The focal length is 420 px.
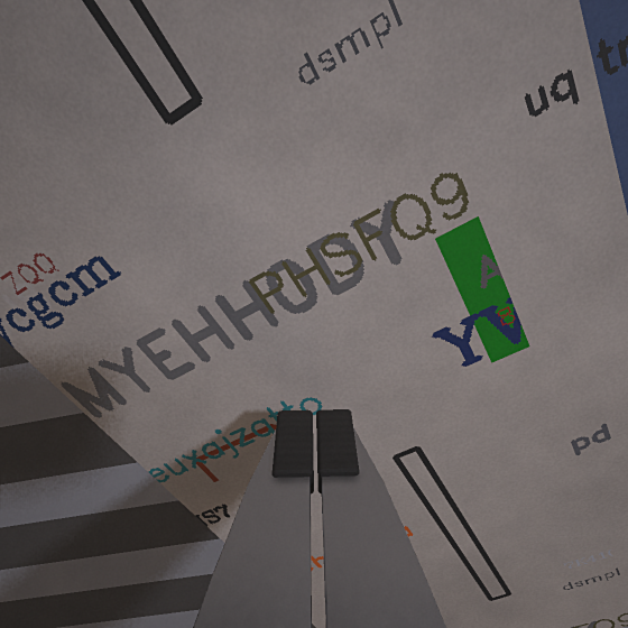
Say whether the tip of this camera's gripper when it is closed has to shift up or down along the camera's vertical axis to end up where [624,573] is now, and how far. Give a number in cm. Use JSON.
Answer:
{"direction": "down", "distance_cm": 6.5}

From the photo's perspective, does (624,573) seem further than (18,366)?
Yes

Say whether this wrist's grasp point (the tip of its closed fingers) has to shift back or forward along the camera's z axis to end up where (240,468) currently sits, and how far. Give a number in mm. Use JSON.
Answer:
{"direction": "forward", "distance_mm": 23}

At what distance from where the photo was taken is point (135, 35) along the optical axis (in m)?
0.072

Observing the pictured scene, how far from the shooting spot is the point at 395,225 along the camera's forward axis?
87mm

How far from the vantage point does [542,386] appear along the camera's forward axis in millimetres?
107

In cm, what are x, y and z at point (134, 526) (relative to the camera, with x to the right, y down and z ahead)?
(-5.6, 6.6, 13.3)

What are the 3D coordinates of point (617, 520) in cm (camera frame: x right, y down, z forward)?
(9.5, 6.4, 13.2)

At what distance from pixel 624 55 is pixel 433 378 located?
0.240 feet

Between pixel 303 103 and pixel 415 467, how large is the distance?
0.098 meters

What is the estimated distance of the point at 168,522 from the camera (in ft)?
0.432

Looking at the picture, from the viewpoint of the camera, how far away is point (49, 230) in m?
0.088

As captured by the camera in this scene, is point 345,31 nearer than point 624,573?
Yes

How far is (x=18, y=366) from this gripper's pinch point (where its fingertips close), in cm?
7.4

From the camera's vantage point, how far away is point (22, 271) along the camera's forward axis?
9.2 centimetres

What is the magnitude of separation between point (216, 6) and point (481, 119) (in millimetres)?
50

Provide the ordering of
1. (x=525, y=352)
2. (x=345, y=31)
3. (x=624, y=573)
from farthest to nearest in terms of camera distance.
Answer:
(x=624, y=573)
(x=525, y=352)
(x=345, y=31)

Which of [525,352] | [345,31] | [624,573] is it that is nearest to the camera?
[345,31]

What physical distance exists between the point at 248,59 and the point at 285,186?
0.022 meters

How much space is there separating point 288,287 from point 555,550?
5.00 inches

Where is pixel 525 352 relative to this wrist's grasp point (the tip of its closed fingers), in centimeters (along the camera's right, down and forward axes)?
(5.1, -1.5, 0.5)

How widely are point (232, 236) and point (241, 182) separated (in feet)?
0.037

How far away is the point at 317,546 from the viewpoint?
137mm

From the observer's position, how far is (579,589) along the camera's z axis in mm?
150

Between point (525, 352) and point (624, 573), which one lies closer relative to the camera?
point (525, 352)

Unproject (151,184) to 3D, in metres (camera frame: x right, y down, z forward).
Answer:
(-0.032, -0.025, 0.083)

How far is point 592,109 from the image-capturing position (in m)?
0.077
